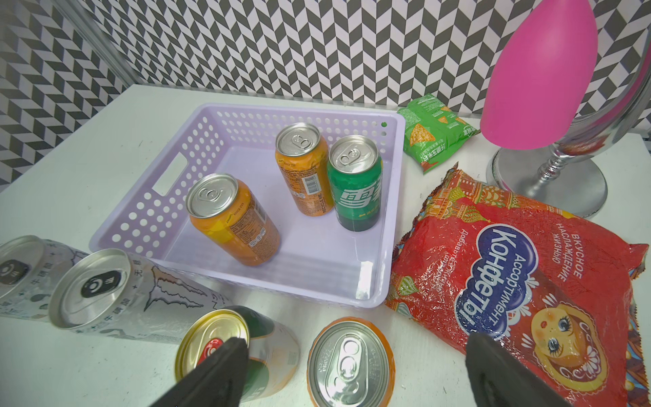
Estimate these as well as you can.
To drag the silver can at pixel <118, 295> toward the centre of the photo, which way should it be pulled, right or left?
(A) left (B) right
B
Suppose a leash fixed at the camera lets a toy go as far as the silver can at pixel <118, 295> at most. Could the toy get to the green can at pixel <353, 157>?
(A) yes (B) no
B
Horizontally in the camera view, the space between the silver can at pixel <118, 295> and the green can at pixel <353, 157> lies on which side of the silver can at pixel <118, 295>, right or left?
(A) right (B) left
A
